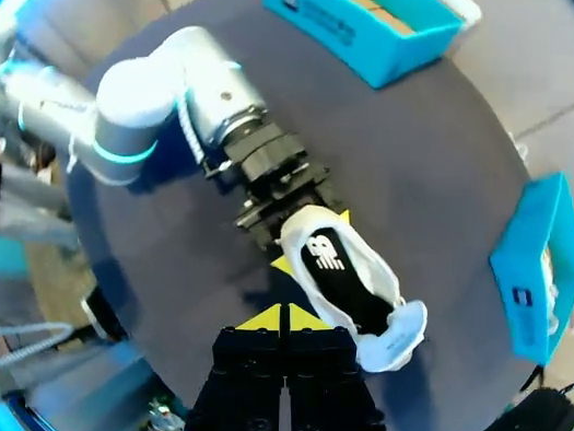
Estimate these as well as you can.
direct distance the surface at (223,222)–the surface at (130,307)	24 cm
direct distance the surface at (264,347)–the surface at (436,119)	49 cm
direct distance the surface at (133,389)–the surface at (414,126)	95 cm
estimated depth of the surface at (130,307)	31 cm
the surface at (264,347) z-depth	7 cm
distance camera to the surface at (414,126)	36 cm
